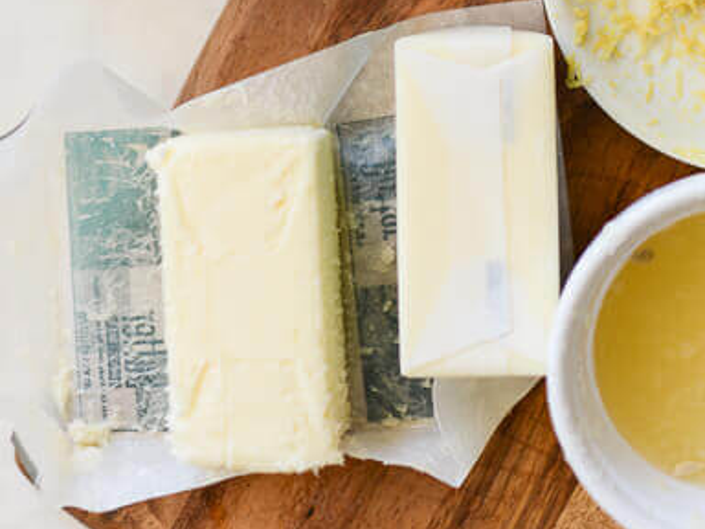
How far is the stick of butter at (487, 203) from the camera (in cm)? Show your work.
Endpoints: (476, 27), (481, 380)
Actual size ≈ 8.1 cm
Size in pixels = sqrt((481 - 476)^2 + (380 - 27)^2) = 353 px
Focal length ≈ 2500 px
Distance = focal length * actual size / size in pixels = 2500 * 8.1 / 353 = 57.4 cm
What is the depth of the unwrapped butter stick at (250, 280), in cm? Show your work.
Endpoints: (241, 132), (263, 473)
Actual size ≈ 7.9 cm
Size in pixels = sqrt((263 - 241)^2 + (473 - 132)^2) = 342 px
Distance = focal length * actual size / size in pixels = 2500 * 7.9 / 342 = 57.7 cm
